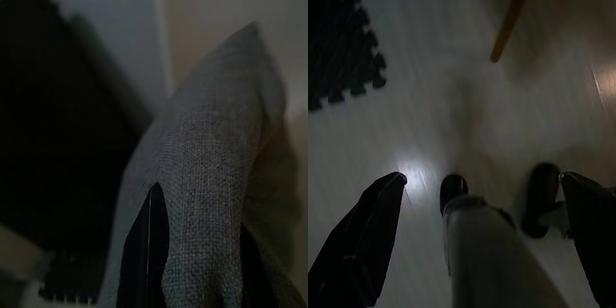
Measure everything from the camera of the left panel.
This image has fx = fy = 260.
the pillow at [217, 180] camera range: 79 mm
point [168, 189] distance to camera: 82 mm
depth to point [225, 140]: 97 mm
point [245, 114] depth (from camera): 123 mm
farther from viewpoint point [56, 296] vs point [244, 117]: Point [56, 296]
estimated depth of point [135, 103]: 907 mm
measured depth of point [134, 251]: 72 mm
